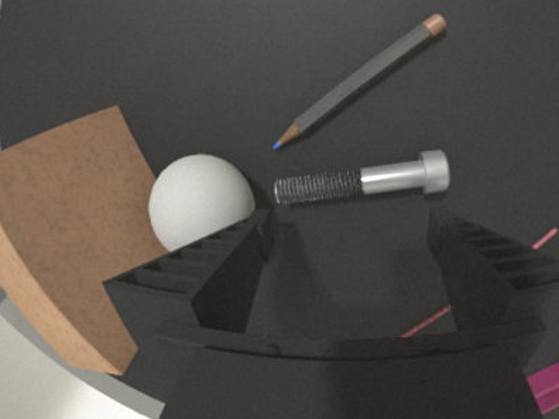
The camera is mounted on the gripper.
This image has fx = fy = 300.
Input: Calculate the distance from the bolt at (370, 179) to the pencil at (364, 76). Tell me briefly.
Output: Roughly 0.04 meters.
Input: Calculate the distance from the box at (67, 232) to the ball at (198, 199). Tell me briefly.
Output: Roughly 0.06 meters.
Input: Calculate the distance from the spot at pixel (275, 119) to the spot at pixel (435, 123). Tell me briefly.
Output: Roughly 0.07 meters.
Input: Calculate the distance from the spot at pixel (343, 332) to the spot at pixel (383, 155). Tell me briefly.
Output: Roughly 0.13 meters.
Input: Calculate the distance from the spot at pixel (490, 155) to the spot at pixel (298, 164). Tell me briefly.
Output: Roughly 0.09 meters.
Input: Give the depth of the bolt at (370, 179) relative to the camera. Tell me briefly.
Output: The bolt at (370, 179) sits about 0.12 meters away.
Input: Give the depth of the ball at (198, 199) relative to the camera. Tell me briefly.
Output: The camera is 0.11 meters from the ball at (198, 199).
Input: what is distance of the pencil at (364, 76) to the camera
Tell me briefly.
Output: Close to 0.11 meters.
